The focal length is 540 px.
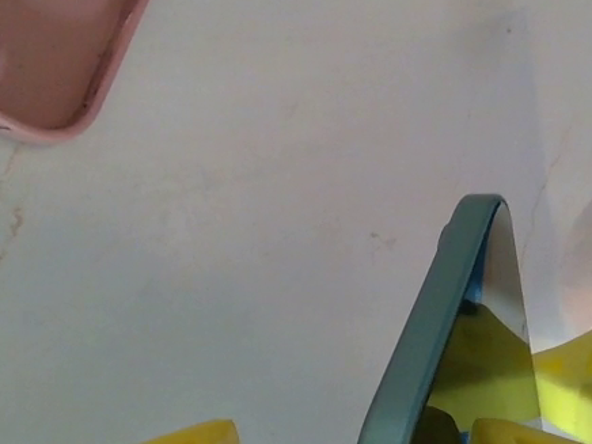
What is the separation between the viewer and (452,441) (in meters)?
0.090

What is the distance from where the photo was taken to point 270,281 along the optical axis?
179 mm

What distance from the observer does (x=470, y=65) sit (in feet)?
0.894

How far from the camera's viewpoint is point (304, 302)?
19.0cm

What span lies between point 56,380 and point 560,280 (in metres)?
0.323

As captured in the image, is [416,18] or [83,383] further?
[416,18]

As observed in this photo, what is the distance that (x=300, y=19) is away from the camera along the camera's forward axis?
19.3 cm

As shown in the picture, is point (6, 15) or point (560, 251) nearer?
point (6, 15)

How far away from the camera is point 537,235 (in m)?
0.325

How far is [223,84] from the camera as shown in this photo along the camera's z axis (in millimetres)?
170

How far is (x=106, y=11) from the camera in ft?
0.472

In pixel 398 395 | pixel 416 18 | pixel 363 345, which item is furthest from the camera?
pixel 416 18

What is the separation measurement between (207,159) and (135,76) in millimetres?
30

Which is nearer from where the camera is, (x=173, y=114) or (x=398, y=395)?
(x=398, y=395)

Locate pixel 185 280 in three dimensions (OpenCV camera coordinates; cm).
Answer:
(-3.2, 1.7, 15.8)

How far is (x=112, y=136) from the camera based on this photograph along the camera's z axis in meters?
0.145

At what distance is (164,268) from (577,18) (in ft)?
1.227

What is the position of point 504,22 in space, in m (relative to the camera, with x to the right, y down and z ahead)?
(0.119, -0.114, 0.300)

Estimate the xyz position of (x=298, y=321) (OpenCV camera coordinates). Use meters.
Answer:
(0.001, 0.035, 0.187)

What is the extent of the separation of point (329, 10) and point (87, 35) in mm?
96

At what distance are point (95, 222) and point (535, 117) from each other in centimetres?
28.2

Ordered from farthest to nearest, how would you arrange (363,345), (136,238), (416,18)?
(416,18) → (363,345) → (136,238)

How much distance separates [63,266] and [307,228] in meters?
0.083
